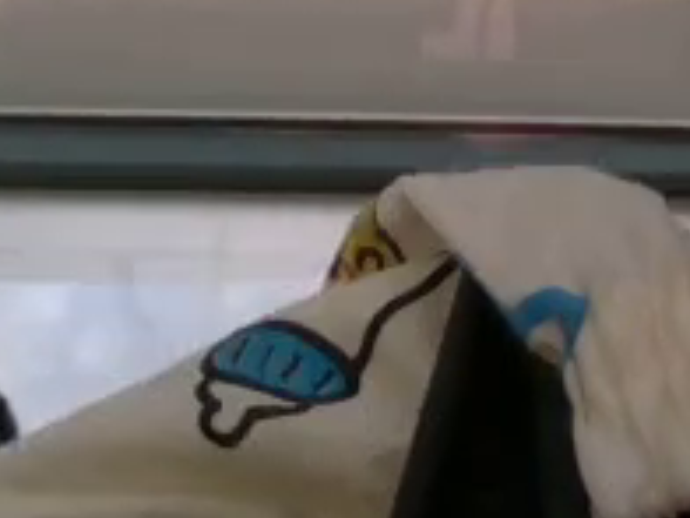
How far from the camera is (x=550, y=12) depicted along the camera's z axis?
1.524 m

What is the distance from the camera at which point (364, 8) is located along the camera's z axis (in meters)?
1.535

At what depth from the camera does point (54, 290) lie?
157.3 centimetres

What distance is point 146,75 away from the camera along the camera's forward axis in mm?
1638

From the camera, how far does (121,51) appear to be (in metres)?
1.608

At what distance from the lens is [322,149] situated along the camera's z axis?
64.76 inches

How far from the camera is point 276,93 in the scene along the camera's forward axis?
5.423ft

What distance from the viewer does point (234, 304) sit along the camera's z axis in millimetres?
1544

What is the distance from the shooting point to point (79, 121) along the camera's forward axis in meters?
1.692
